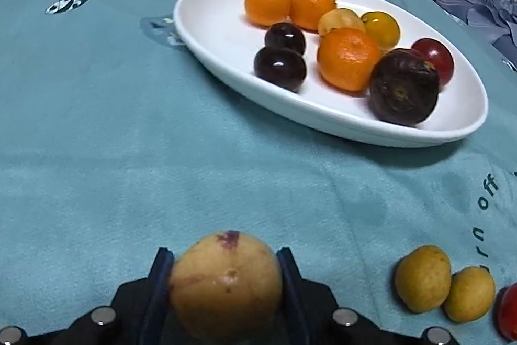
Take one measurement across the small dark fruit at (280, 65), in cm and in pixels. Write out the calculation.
Actual size ≈ 3.1 cm
Edge pixels: (256, 55), (305, 76)
Apparent size = √((305 − 256)² + (76 − 55)²) = 53 px
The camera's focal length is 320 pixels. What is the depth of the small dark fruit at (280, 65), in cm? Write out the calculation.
Distance = focal length × actual size ÷ apparent size = 320 × 3.1 ÷ 53 = 18.7 cm
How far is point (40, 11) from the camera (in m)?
0.277
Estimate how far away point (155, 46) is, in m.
0.224
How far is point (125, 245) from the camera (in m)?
0.128
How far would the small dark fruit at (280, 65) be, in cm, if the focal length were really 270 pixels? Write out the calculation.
Distance = focal length × actual size ÷ apparent size = 270 × 3.1 ÷ 53 = 15.8 cm
